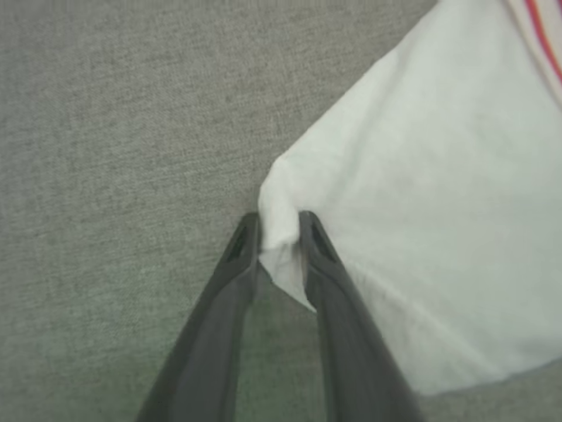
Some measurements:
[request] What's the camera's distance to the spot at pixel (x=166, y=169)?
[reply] 9.5 cm
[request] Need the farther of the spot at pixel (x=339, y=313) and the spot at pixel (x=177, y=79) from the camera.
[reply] The spot at pixel (x=177, y=79)
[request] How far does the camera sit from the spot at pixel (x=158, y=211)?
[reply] 9.5 cm
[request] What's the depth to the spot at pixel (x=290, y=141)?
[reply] 9.5 cm
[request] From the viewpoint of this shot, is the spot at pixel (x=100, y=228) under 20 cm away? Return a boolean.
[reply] True
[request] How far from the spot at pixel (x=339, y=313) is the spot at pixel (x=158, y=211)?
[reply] 6.6 cm
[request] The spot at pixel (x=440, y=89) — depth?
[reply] 9.5 cm
